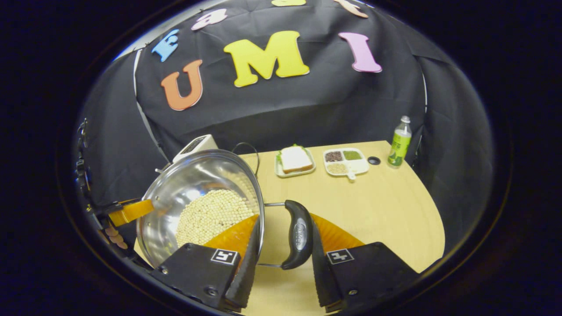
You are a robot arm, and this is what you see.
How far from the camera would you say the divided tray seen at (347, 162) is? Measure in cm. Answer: It's about 46.7 centimeters away.
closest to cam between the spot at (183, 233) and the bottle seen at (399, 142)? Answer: Pretty sure it's the spot at (183, 233).
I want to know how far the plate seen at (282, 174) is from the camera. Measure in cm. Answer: The plate seen at (282, 174) sits about 49.2 centimeters away.
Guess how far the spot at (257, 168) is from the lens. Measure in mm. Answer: Roughly 574 millimeters.
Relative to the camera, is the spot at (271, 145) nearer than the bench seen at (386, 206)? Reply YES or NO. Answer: NO
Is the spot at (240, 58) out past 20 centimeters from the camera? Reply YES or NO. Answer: YES
